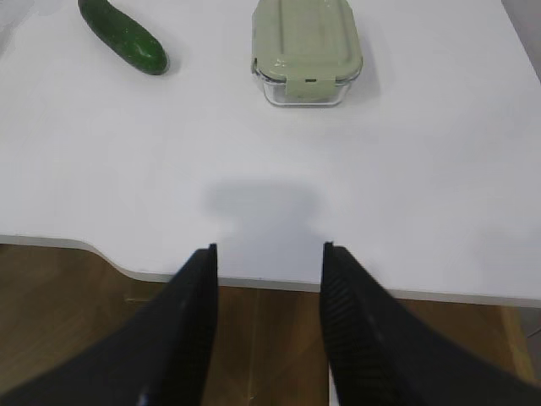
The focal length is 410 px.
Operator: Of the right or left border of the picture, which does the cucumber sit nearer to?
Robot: left
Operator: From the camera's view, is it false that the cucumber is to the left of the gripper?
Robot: no
